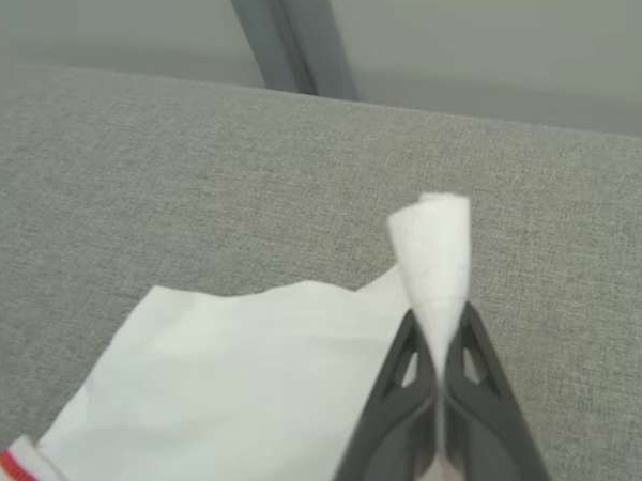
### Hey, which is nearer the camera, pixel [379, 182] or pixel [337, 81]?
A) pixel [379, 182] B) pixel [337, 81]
A)

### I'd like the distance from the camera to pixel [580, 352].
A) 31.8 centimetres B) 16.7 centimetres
B)

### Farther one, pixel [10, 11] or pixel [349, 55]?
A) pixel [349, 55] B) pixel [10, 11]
B)

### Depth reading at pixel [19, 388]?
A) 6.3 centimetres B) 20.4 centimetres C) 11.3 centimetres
B)

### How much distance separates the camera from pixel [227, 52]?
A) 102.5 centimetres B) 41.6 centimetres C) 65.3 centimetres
C)

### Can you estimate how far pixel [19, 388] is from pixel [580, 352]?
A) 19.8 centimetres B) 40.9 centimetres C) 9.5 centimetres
A)

